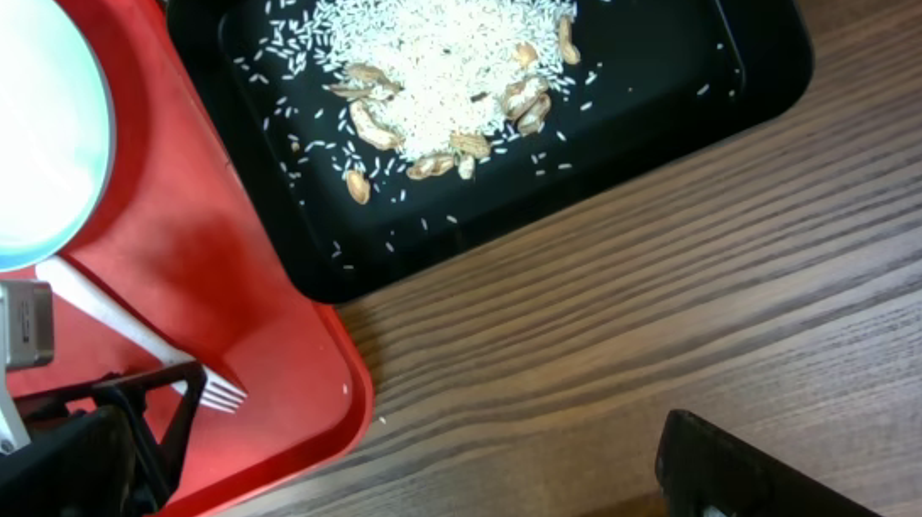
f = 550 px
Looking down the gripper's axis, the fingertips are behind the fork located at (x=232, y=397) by 20.3 centimeters.
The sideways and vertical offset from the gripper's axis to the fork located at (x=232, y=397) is 10.5 centimeters left and 17.1 centimeters down.
